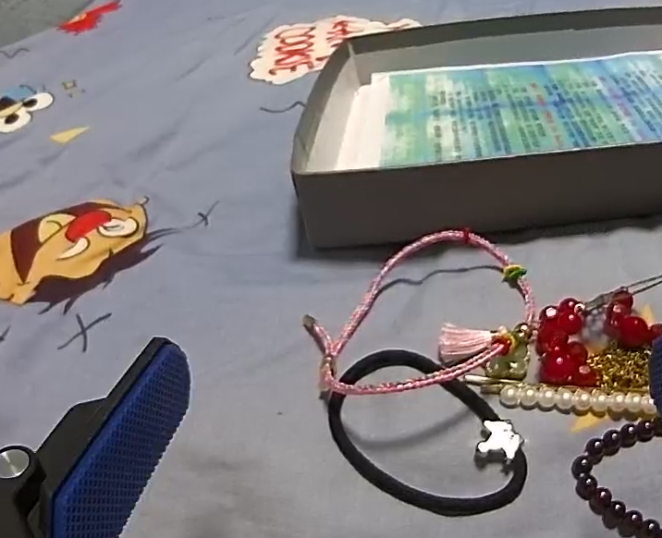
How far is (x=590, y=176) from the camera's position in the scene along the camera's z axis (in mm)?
197

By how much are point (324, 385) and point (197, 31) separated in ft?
1.570

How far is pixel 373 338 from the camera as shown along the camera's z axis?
0.616 feet

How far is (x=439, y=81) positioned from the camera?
1.150 feet

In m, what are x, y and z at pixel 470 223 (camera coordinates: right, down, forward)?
(0.054, -0.017, 0.217)

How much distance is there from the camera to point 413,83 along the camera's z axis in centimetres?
35.3

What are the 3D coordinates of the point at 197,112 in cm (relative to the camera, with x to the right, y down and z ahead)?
(-9.4, -10.4, 37.4)

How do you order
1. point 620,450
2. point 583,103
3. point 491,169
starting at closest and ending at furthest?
point 620,450 < point 491,169 < point 583,103

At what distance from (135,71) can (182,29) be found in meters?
0.126

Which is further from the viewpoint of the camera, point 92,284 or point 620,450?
point 92,284

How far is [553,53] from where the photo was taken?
1.121 feet

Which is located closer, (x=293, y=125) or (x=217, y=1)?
(x=293, y=125)

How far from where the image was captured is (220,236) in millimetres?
258

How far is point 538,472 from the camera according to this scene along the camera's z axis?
14.5cm

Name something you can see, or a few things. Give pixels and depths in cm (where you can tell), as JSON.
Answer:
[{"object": "pink cord bracelet", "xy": [410, 301]}, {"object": "black hair tie", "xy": [429, 435]}, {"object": "pearl clip", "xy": [591, 400], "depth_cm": 15.4}, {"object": "shallow grey box", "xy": [605, 188], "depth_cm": 19.9}]

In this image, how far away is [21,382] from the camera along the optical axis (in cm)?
19.2

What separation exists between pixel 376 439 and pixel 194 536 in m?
0.060

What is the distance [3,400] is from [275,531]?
117 mm
